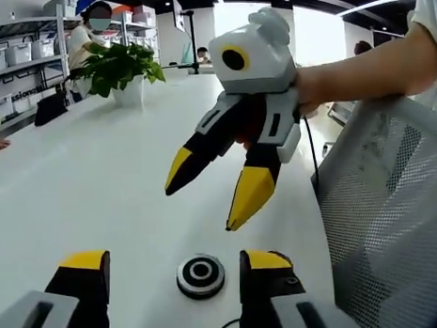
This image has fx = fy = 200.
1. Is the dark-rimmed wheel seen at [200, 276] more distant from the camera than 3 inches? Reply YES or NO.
YES
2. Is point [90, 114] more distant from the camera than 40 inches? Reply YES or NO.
NO
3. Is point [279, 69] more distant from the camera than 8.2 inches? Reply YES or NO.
NO
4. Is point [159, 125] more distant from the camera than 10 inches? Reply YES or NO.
YES
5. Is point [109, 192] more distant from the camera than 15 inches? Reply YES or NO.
NO
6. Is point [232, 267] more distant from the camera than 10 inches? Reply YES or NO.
NO
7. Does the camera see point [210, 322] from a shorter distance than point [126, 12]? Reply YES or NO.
YES
